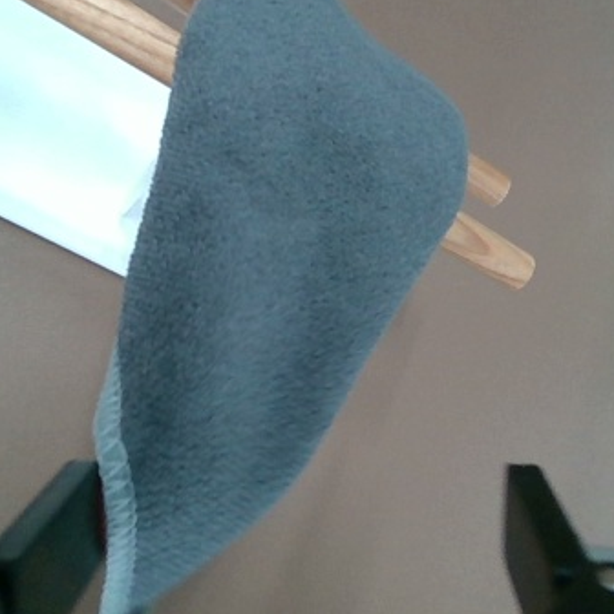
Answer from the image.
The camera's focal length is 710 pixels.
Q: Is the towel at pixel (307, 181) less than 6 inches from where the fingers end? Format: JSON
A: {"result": true}
